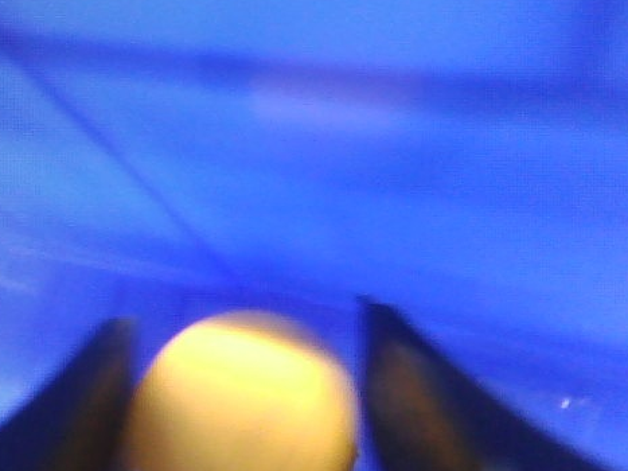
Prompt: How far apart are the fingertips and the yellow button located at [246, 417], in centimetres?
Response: 2.3

